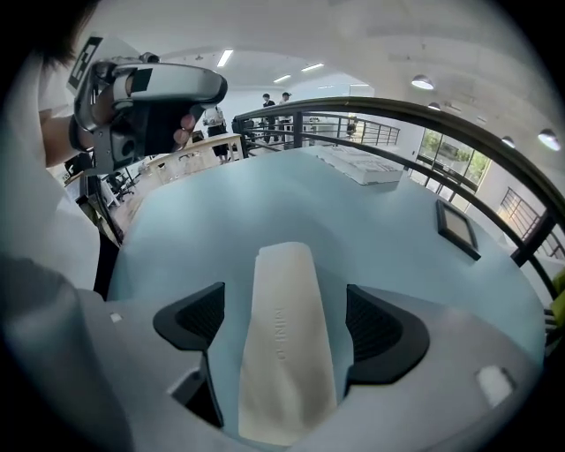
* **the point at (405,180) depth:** 12.7 inches
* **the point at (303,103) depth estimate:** 27.8 inches
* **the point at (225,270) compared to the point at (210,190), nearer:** the point at (225,270)
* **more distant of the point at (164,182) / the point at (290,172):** the point at (164,182)
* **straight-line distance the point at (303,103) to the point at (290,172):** 28.9 inches
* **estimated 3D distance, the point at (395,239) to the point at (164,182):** 153.1 inches
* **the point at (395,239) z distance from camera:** 6.5 inches
